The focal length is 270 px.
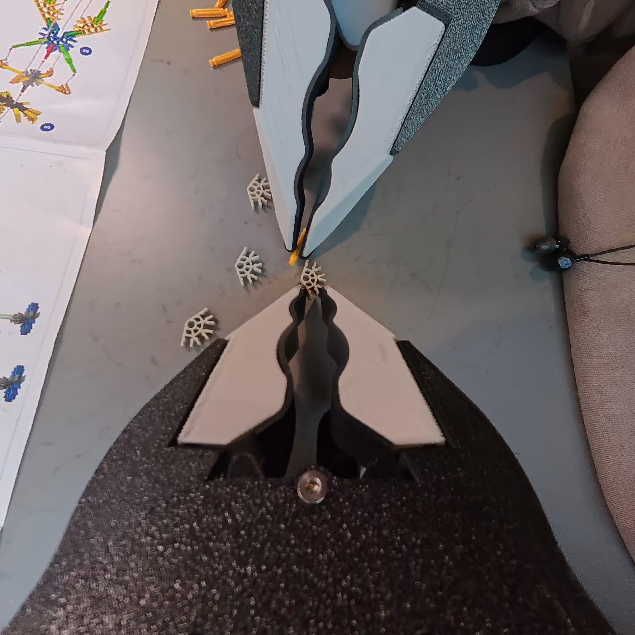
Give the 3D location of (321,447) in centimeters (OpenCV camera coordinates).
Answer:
(0.2, 6.7, 13.7)

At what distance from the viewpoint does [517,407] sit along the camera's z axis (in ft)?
0.513

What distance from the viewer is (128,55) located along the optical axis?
0.561 feet

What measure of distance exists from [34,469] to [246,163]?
7.49 inches

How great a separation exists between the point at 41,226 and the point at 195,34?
0.163 m

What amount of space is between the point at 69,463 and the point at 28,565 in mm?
40

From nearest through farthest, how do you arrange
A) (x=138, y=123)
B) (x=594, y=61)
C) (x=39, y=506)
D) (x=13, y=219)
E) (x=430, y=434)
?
(x=430, y=434), (x=39, y=506), (x=13, y=219), (x=138, y=123), (x=594, y=61)

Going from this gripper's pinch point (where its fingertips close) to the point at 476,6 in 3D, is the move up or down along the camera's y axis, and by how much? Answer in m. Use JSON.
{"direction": "up", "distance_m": 0.089}

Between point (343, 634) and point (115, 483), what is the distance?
0.165 feet

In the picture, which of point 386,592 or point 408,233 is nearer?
point 386,592

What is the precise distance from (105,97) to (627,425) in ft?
1.164

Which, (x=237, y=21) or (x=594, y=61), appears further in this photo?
(x=594, y=61)

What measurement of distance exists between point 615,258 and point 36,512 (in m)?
0.321

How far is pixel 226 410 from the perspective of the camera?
0.071 meters

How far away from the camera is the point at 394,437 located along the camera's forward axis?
0.213 ft

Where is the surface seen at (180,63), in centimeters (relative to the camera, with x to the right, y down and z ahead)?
(-9.0, -16.7, 17.5)

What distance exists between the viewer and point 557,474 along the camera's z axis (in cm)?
15.1

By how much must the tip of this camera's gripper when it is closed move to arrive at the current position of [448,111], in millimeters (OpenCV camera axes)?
(98, -139, 45)

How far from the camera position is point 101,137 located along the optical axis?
15.7 cm

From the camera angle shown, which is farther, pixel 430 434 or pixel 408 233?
pixel 408 233

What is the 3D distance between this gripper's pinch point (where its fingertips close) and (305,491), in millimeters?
111

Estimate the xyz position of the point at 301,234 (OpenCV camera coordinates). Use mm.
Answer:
(-10, -50, 160)

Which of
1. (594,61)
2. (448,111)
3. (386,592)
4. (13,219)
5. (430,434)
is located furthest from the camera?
(594,61)

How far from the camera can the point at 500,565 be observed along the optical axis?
0.043 metres

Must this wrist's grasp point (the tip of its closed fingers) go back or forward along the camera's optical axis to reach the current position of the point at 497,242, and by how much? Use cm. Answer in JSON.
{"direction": "forward", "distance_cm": 2.7}

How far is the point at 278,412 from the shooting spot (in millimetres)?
70

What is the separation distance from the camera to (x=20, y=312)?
132 mm
